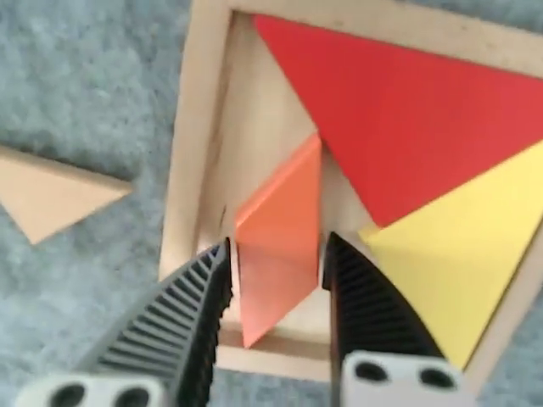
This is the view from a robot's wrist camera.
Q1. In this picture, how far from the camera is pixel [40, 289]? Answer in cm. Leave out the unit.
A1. 13.4

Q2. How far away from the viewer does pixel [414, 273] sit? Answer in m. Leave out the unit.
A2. 0.129

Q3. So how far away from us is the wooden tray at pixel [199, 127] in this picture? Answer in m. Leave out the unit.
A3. 0.110

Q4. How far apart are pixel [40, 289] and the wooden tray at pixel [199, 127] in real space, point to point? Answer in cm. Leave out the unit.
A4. 8.3

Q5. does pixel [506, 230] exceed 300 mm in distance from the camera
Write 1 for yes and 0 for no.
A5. 0

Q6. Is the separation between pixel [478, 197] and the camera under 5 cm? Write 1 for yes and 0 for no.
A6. 0

